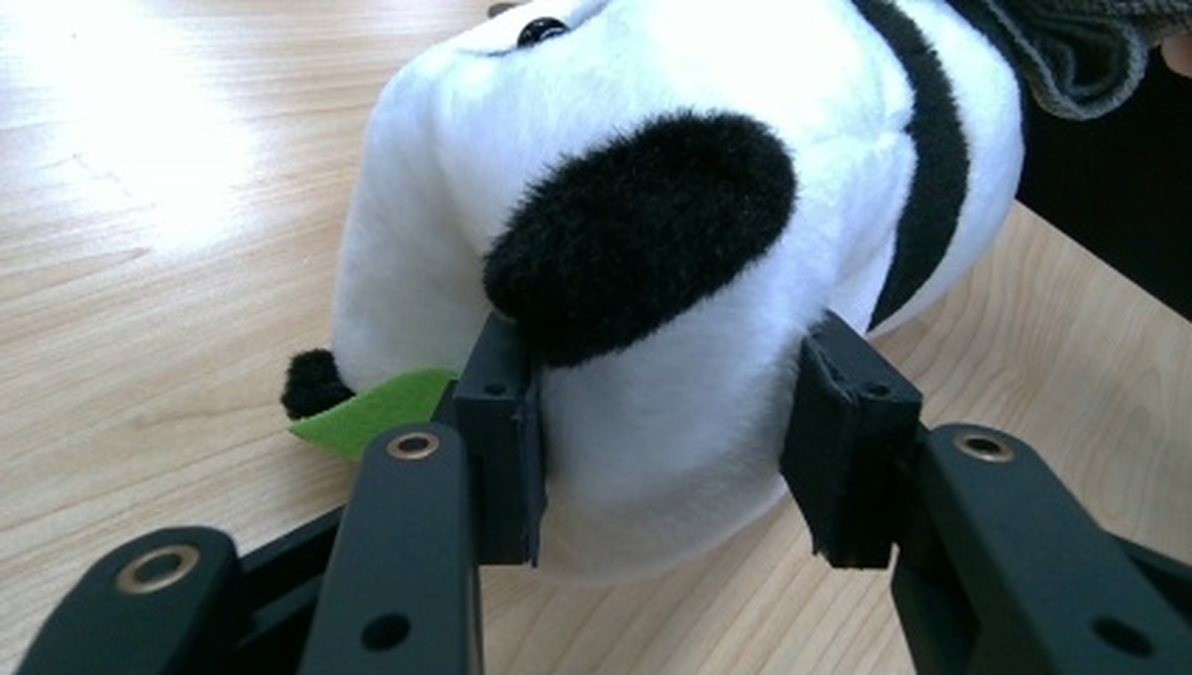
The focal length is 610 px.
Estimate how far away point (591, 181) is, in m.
0.093
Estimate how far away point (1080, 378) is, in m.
0.315
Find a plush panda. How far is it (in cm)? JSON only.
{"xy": [667, 175], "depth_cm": 8.5}
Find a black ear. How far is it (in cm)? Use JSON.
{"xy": [648, 220], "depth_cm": 8.7}
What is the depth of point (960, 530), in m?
0.061
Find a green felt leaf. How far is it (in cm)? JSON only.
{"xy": [400, 400], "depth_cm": 12.6}
